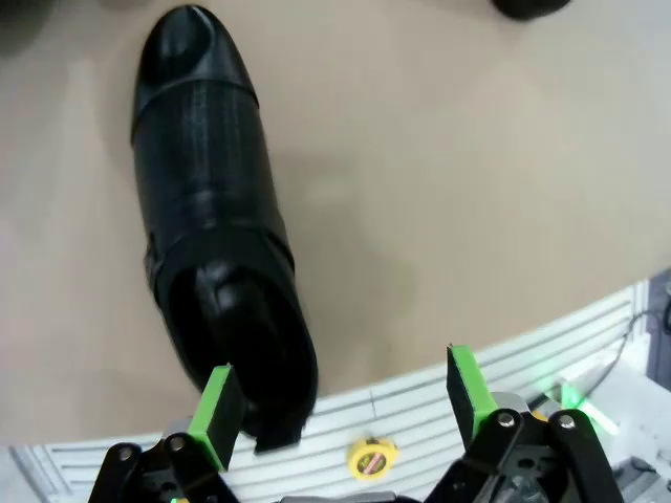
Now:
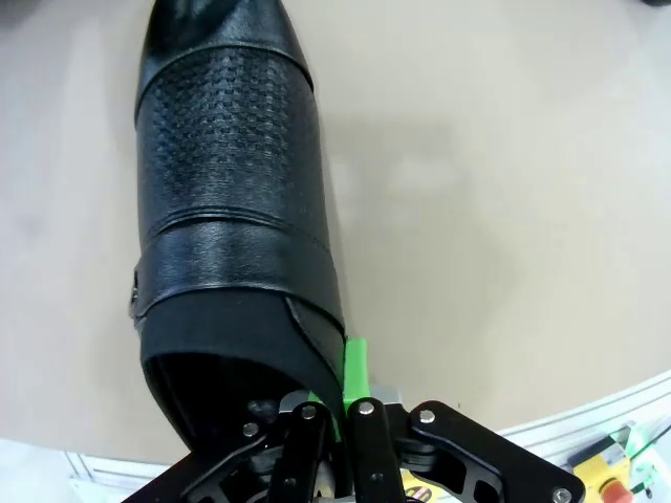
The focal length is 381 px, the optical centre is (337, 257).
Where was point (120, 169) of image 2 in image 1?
[112, 182]
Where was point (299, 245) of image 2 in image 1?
[262, 214]
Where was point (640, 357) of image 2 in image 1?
[539, 302]
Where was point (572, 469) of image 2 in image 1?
hidden
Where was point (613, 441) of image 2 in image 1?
[548, 398]
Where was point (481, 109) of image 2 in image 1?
[379, 122]
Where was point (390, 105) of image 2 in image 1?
[313, 125]
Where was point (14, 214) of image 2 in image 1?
[14, 225]
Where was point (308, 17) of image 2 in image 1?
[253, 64]
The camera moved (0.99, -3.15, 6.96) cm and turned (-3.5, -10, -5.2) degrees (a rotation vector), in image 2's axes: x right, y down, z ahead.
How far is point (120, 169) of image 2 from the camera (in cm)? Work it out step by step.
In image 1: (112, 182)
Lens distortion: too large to triangulate
Estimated depth ≈ 18.2 cm
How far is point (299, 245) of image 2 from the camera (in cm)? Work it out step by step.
In image 1: (262, 214)
Lens distortion: small
Without the rotation = (262, 214) rotated by (3.5, 10, 5.2) degrees = (334, 188)
Shift in y = 188 - 245 = -57 px
Pixels from centre = 188 - 257 = -69 px
Depth = (focal length · move down - pixels from centre · move ahead) / shift = (381 · (-3.15) - (-69) · 6.96) / (-57) = (-1200.15 - (-480.24)) / (-57) = -719.91 / (-57) = 12.6 cm
